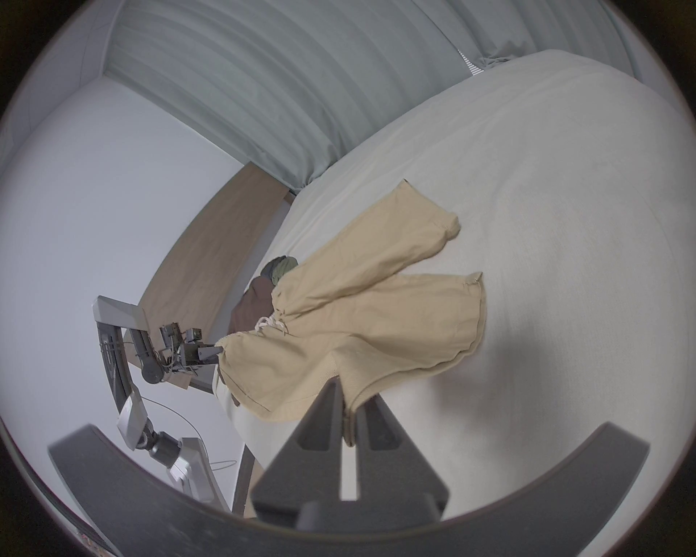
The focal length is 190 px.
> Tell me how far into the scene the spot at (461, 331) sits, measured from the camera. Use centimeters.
16.3 centimeters, roughly.
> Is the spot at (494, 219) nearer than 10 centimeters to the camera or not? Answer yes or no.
no
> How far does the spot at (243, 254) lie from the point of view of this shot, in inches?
Depth: 41.3 inches.
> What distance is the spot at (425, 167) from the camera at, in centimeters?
It's roughly 37.5 centimeters from the lens.
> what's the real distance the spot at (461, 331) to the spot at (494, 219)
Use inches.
Around 6.2 inches.
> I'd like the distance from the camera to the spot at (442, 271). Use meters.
The camera is 0.229 meters from the spot at (442, 271).
